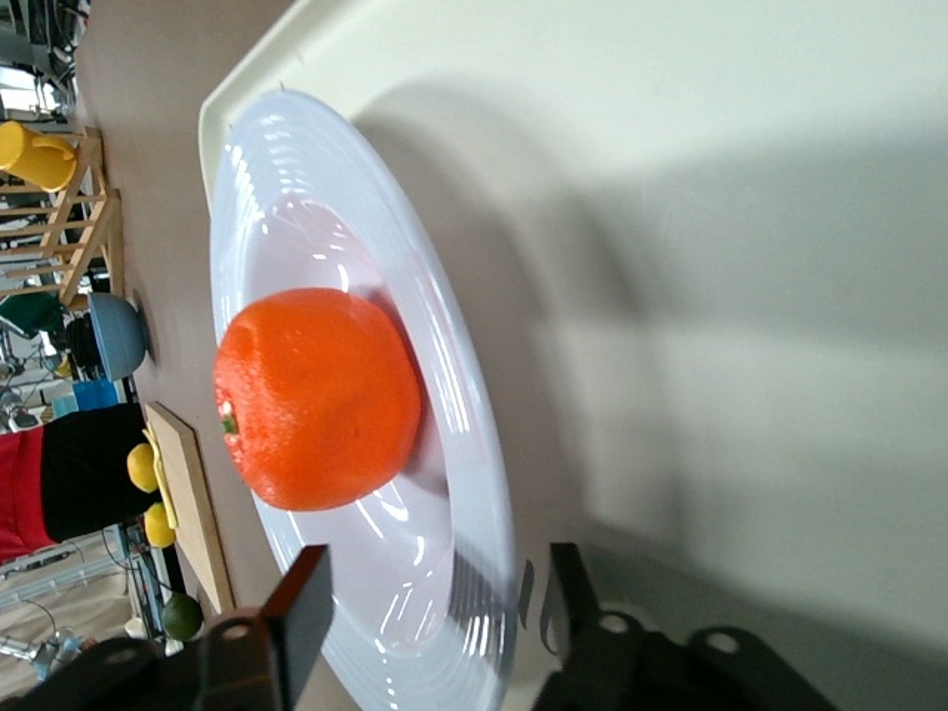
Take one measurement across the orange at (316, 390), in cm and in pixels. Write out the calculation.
Actual size ≈ 7.2 cm
Opposite edges: (291, 291), (345, 503)
Size in the image = √((345 − 291)² + (503 − 291)²) = 219 px
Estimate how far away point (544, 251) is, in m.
0.142
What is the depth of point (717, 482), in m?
0.115
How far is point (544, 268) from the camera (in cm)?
14.4
